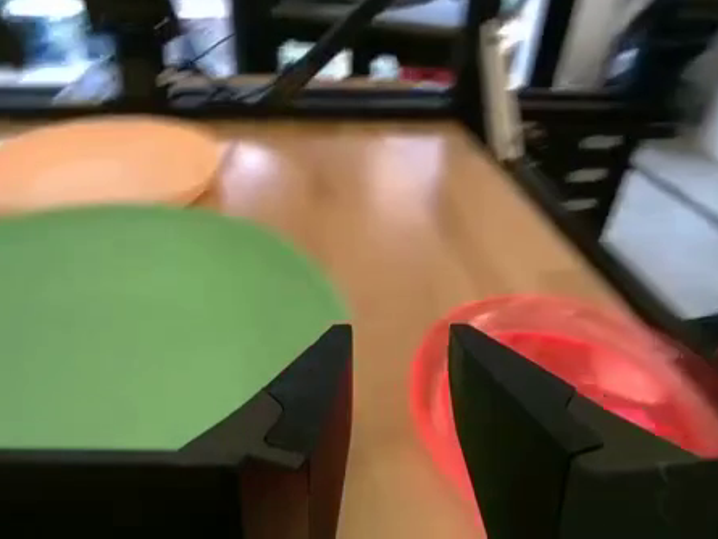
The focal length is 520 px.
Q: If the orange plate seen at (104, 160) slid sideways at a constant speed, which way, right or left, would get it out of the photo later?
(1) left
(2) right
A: 2
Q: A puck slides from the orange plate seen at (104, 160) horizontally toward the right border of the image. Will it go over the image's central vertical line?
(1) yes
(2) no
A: 1
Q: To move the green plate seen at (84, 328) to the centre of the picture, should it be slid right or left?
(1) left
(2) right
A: 2
